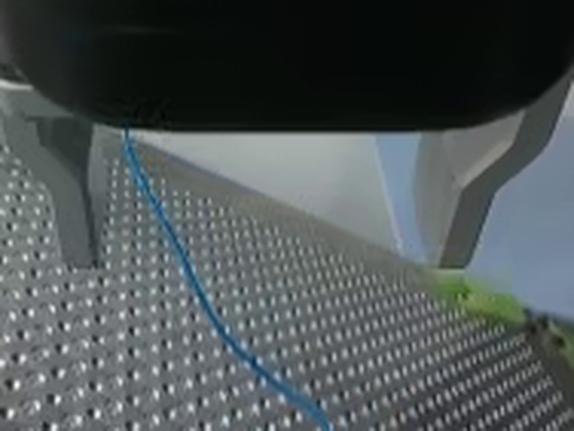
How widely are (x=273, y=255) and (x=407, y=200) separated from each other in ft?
1.060

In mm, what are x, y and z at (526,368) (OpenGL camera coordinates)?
(188, -121, -761)

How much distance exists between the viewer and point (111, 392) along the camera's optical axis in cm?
44.7

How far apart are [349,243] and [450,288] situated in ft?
0.332

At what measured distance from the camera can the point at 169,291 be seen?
562 millimetres

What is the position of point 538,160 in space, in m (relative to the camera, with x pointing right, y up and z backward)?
(0.314, 0.069, -1.204)

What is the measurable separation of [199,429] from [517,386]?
1.099ft

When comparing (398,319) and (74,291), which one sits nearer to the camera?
(74,291)

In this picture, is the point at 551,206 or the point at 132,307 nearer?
the point at 132,307

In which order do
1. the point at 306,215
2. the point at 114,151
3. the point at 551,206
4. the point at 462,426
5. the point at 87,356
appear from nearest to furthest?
1. the point at 87,356
2. the point at 462,426
3. the point at 114,151
4. the point at 306,215
5. the point at 551,206

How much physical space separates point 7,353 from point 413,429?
263 mm

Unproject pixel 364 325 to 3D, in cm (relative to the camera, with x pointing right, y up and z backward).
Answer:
(5.5, -7.8, -67.2)

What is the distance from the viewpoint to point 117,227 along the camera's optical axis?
60.0cm

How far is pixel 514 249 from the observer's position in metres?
0.978

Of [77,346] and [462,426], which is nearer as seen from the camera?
[77,346]

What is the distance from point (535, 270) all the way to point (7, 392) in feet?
2.179

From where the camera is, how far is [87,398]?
434 mm

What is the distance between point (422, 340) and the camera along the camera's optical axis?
2.305 ft

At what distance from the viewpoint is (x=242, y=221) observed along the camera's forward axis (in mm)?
716

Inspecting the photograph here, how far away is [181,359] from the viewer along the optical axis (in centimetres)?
50.9

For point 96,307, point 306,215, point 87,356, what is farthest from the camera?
point 306,215

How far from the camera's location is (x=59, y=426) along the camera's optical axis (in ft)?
1.335

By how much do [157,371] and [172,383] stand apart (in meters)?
0.011
